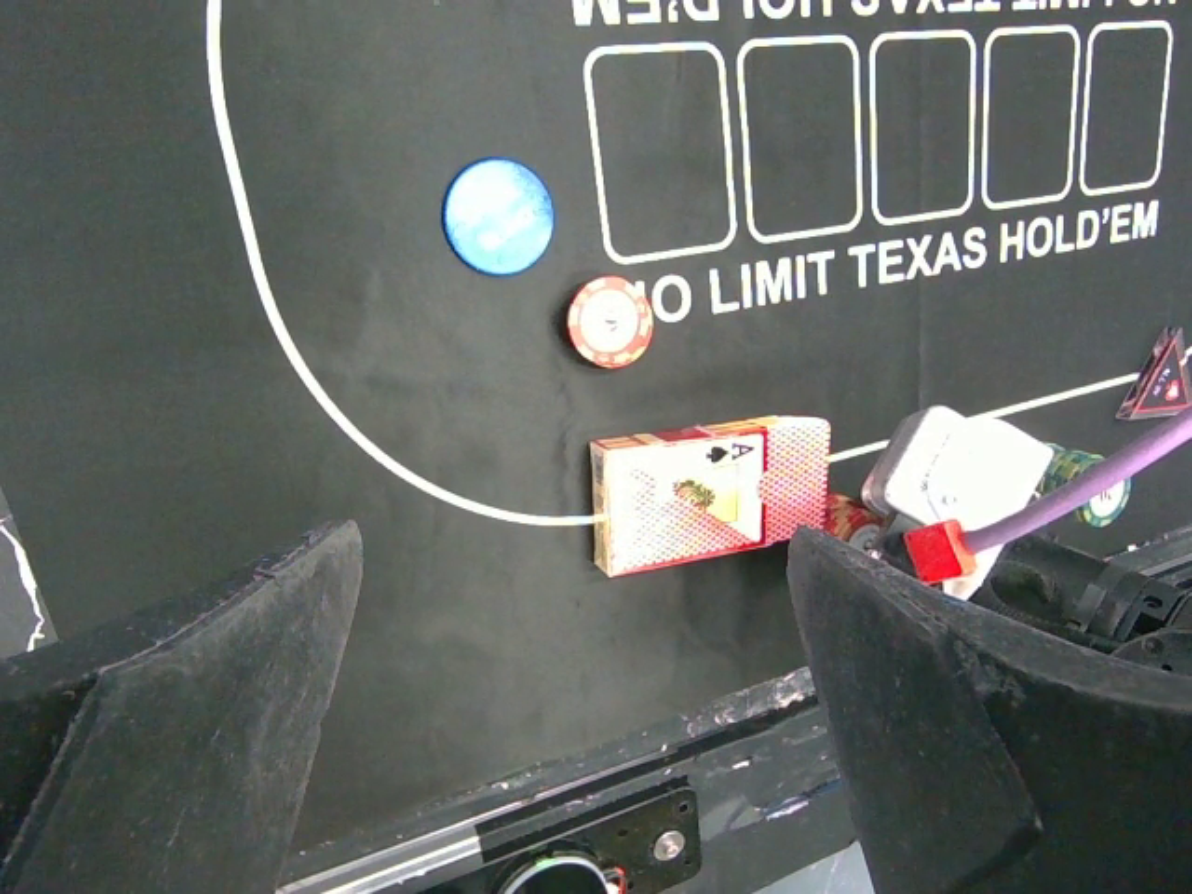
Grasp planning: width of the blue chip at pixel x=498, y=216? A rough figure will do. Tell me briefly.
Something like 49 mm.

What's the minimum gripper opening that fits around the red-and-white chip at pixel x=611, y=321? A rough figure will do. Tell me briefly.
I'd say 42 mm.

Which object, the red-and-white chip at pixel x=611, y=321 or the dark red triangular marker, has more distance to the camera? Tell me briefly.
The more distant is the dark red triangular marker.

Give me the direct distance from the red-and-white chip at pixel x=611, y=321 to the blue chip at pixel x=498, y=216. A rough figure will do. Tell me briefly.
Looks like 69 mm.

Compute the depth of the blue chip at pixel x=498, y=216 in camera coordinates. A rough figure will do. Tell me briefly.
About 317 mm.

